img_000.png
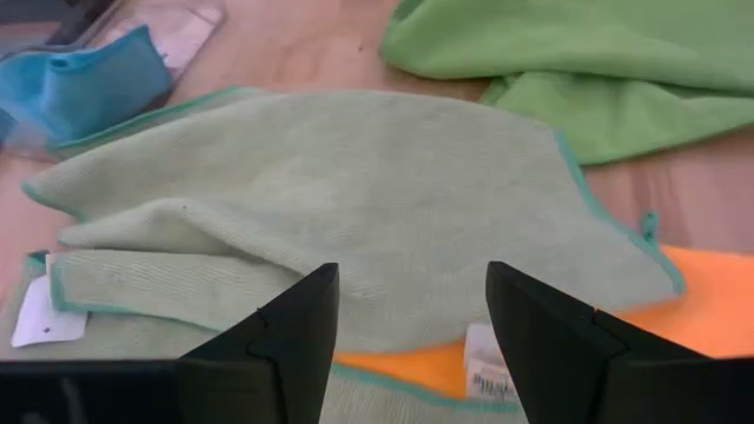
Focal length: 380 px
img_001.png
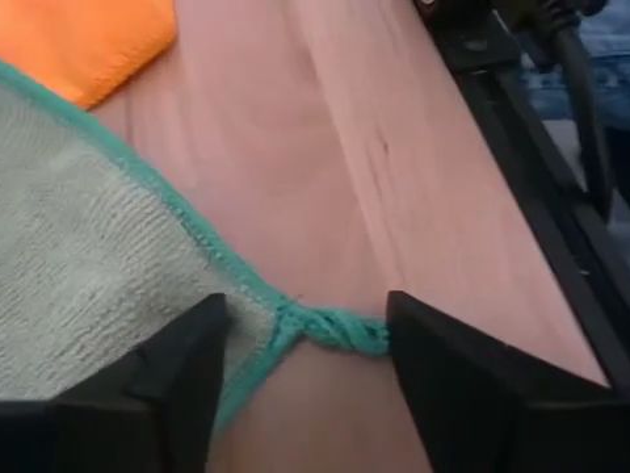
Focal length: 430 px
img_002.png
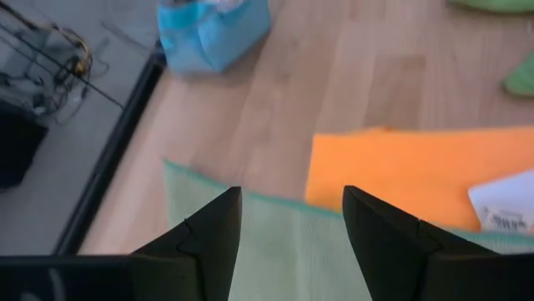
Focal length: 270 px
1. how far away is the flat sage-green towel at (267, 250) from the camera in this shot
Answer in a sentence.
The camera is separated from the flat sage-green towel at (267, 250) by 24.8 centimeters.
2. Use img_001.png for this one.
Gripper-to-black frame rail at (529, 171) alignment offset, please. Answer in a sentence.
The end effector points straight at the black frame rail at (529, 171) after shifting 6.1 centimeters to the right and 3.4 centimeters up.
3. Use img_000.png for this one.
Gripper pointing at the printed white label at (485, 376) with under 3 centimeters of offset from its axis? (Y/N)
N.
